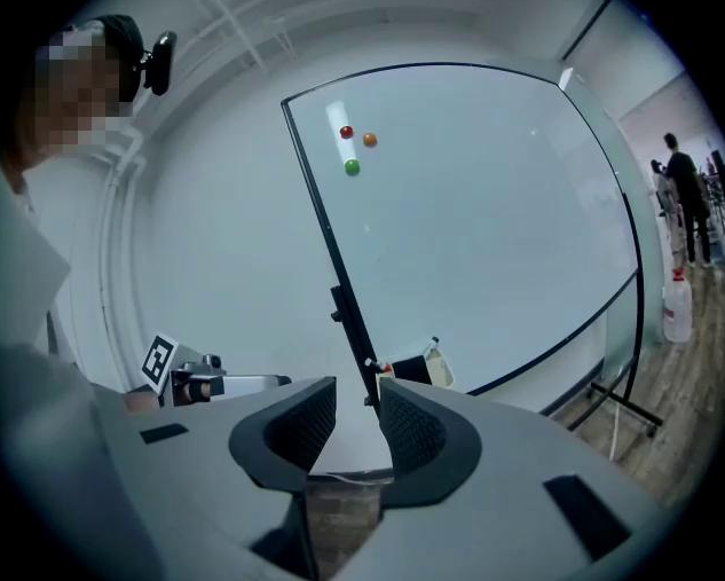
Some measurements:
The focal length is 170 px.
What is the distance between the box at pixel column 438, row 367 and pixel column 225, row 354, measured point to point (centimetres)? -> 54.4 centimetres
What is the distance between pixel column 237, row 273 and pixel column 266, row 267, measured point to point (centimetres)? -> 9.1 centimetres
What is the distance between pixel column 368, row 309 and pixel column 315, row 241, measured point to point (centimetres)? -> 17.6 centimetres
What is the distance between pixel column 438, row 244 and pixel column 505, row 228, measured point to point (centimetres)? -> 16.2 centimetres
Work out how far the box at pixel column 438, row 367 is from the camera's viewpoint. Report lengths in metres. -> 0.269 metres
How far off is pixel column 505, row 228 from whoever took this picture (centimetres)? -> 29.1 centimetres
